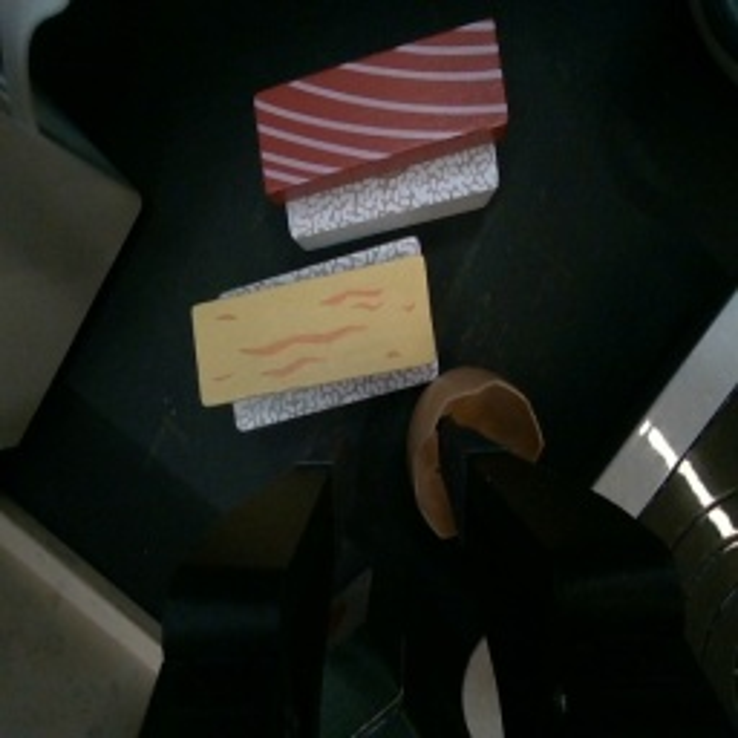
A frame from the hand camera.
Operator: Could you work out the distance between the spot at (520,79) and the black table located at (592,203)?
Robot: Somewhere around 3.9 centimetres.
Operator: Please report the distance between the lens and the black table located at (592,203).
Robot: Somewhere near 14.8 centimetres.
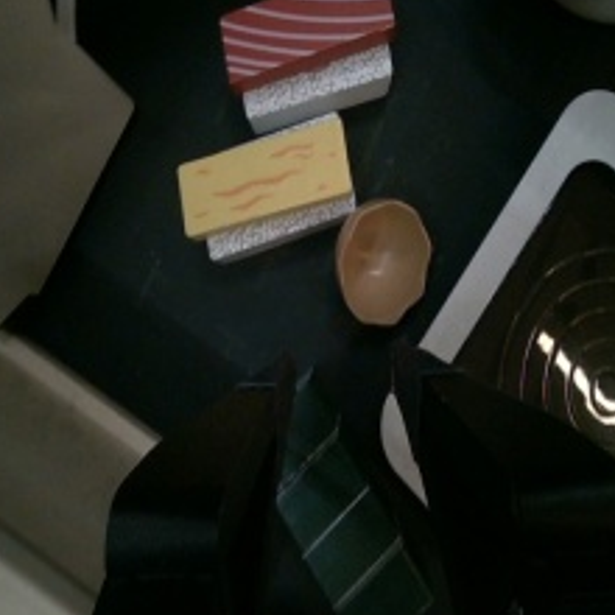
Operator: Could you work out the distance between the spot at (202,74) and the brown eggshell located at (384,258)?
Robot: Somewhere around 10.8 centimetres.
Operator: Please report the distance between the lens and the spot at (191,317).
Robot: Somewhere near 20.6 centimetres.
